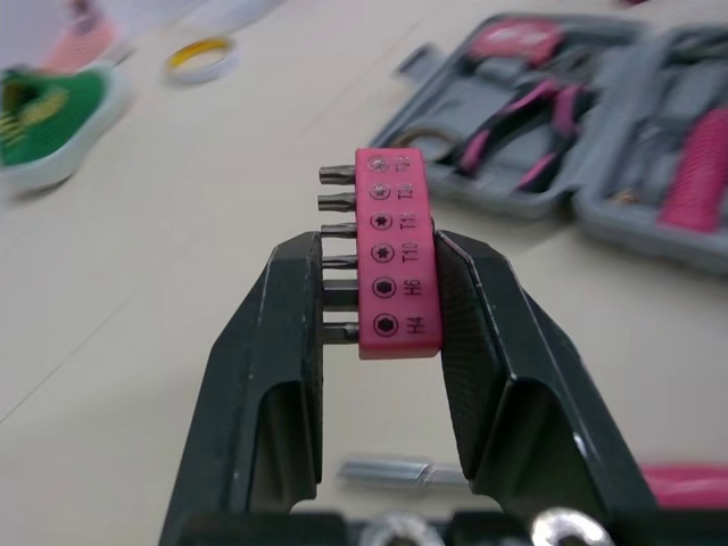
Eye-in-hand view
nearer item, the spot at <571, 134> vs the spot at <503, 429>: spot at <503, 429>
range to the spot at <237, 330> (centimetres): 6
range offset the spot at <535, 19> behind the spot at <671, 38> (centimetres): 6
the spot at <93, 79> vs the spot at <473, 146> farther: spot at <93, 79>
